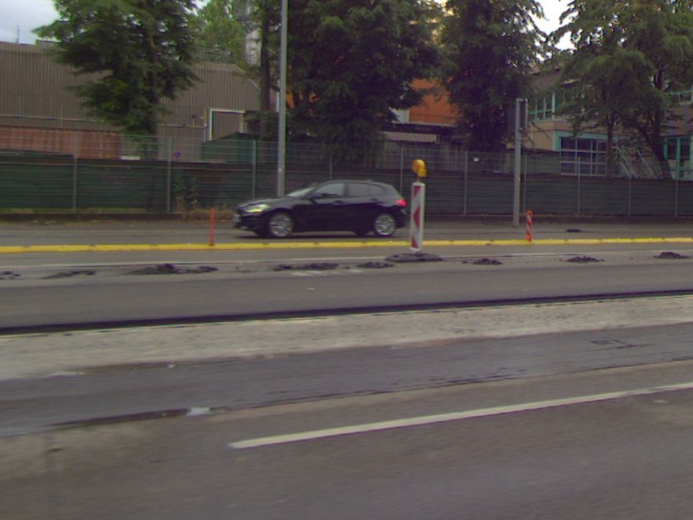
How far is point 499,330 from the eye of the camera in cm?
826

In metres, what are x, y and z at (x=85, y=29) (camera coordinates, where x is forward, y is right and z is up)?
(25.14, -7.38, 6.38)

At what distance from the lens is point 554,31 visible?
3066 centimetres

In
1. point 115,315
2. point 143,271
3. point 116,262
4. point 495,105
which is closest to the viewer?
point 115,315

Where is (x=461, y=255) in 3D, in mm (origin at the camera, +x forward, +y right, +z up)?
(15072, 2097, 74)

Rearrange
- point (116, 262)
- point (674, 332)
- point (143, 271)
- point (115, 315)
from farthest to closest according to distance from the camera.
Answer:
point (116, 262) > point (143, 271) > point (115, 315) > point (674, 332)

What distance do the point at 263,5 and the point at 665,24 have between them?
48.6 feet

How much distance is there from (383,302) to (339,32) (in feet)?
58.9

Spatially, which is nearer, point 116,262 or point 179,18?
point 116,262

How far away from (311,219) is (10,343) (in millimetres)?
13317

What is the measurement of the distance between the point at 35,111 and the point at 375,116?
21.8m

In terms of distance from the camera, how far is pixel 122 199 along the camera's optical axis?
25686 mm

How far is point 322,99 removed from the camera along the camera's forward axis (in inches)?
1033

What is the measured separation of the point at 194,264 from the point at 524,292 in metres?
5.16

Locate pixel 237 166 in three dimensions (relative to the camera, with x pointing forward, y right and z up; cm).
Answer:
(2665, -329, 279)

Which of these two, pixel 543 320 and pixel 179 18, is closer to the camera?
pixel 543 320

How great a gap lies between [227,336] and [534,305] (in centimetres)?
373

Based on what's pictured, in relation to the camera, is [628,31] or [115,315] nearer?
[115,315]

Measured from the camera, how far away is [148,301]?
9.28 m

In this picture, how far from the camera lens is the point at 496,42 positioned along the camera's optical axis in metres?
29.7

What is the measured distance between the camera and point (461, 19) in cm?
2931

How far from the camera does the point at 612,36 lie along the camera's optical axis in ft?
98.5

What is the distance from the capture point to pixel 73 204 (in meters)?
25.2
